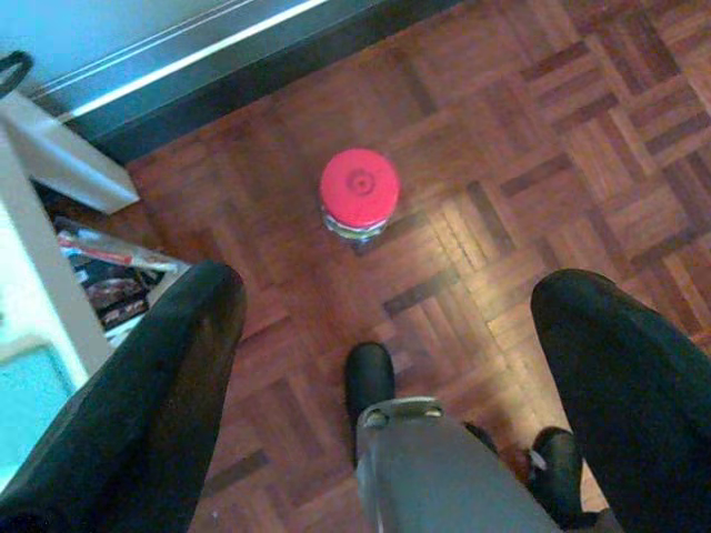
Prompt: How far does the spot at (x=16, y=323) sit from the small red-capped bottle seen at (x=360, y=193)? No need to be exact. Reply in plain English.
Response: The vector from the small red-capped bottle seen at (x=360, y=193) to the spot at (x=16, y=323) has a length of 388 millimeters.

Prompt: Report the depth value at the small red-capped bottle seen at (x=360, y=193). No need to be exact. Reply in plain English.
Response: The small red-capped bottle seen at (x=360, y=193) lies at roughly 569 millimeters from the camera.

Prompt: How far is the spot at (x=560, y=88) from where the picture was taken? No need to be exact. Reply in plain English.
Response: The depth of the spot at (x=560, y=88) is 721 millimeters.

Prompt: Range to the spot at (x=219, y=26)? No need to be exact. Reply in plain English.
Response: Looking through the camera, the spot at (x=219, y=26) is about 574 millimeters away.

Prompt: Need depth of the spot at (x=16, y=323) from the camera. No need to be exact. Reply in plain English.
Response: Seen from the camera, the spot at (x=16, y=323) lies at a depth of 268 millimeters.

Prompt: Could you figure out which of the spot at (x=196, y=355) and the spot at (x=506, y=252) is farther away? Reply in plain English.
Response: Comparing how far the spot at (x=196, y=355) and the spot at (x=506, y=252) are from the camera, the farther is the spot at (x=506, y=252).

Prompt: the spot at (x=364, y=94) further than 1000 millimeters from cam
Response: No

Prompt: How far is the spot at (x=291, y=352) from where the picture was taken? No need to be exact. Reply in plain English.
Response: The depth of the spot at (x=291, y=352) is 657 millimeters.

